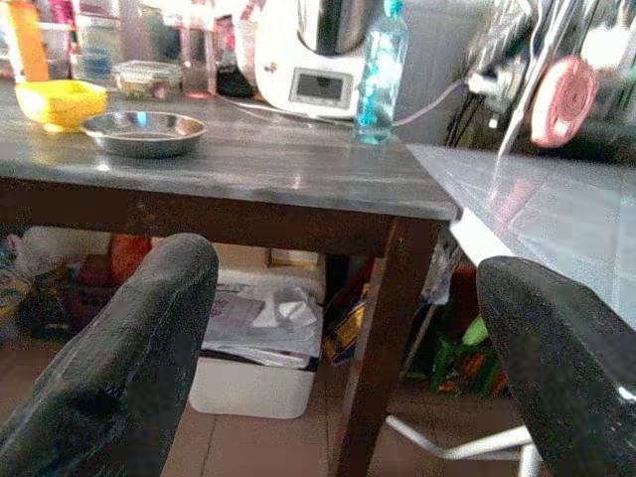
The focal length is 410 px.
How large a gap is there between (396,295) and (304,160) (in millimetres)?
231

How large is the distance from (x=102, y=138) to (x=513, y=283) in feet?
1.663

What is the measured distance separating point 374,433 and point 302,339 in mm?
271

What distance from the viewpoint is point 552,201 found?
0.554 meters

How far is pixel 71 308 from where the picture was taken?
3.666 feet

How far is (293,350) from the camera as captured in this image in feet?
2.868

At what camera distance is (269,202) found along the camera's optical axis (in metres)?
0.468

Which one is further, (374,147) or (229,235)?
(374,147)

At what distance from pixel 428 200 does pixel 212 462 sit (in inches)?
30.54

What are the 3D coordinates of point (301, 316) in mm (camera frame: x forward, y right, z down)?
(934, -46, 191)

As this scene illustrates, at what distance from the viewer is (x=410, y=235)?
50.8 centimetres

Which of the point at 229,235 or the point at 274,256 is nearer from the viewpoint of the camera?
the point at 229,235

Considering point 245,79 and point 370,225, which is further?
point 245,79

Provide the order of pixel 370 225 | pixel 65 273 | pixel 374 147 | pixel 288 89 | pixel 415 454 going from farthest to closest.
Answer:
pixel 65 273 > pixel 415 454 > pixel 288 89 > pixel 374 147 > pixel 370 225

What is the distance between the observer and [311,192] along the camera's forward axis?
46.8cm

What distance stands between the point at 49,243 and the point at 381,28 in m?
1.008

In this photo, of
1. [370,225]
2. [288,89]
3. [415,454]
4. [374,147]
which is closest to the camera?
[370,225]

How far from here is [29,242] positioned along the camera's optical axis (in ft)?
3.430

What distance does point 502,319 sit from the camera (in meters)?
0.091

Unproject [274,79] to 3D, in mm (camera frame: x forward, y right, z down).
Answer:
(815, -94, -314)

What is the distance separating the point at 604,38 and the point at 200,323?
1058mm

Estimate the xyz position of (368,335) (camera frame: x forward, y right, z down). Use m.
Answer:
(0.593, 0.070, 0.150)

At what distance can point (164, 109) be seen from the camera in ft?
2.485
